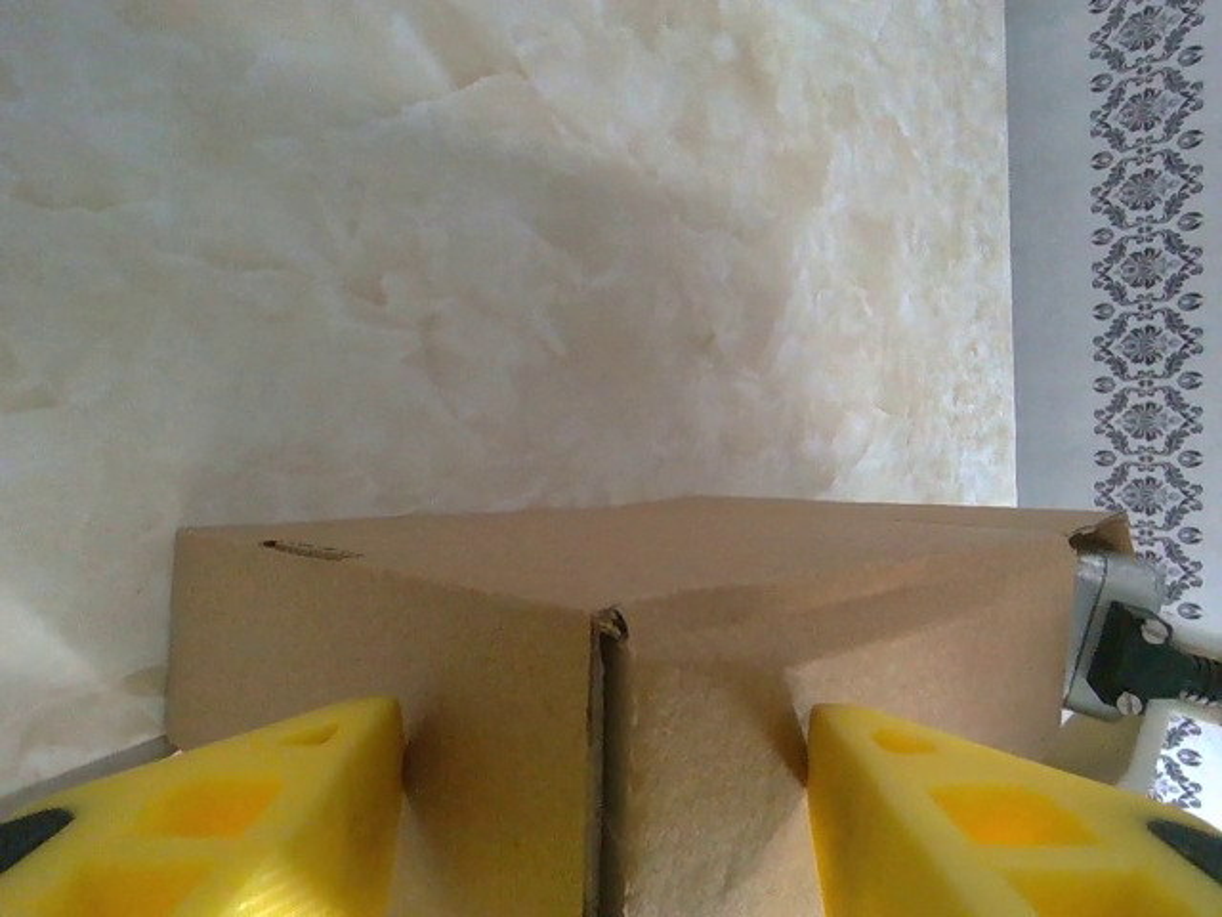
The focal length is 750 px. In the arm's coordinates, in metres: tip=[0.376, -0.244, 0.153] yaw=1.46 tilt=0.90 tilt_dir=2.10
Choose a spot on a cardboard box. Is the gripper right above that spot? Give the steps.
Cardboard box: at (608, 673)
Going straight down, the gripper lands at: (604, 739)
Offset right in the image ≈ -0.013 m
Offset up in the image ≈ 0.013 m
Image right, in the arm's axes = (cos(yaw), sin(yaw)) = (cos(1.46), sin(1.46)) = (0.111, 0.994)
Image up, in the arm's axes = (-sin(yaw), cos(yaw)) = (-0.994, 0.111)
Move = offset right × image right + offset up × image up = -0.013 × (0.111, 0.994) + 0.013 × (-0.994, 0.111) = (-0.014, -0.011) m
Goal = tip + move = (0.376, -0.244) + (-0.014, -0.011) = (0.362, -0.255) m
Distance to move = √((-0.014)² + (-0.011)²) = 0.018 m
Lined up (within 0.02 m)? 0.018 < 0.02, so yes
